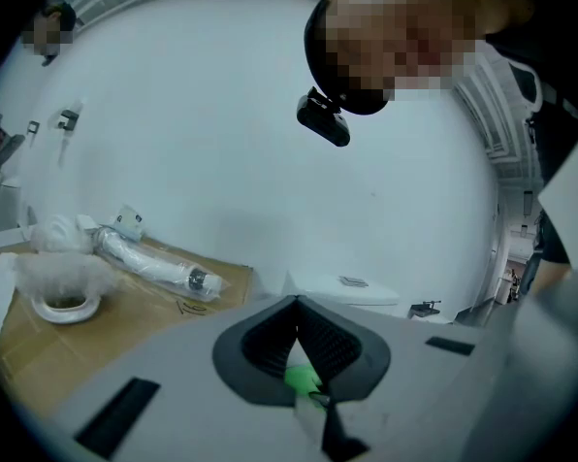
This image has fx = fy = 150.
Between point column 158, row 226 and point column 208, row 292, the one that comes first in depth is point column 208, row 292.
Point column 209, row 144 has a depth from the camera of forty-one centimetres.
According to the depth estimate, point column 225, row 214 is forty-five centimetres from the camera.
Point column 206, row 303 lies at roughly twenty-seven centimetres from the camera.
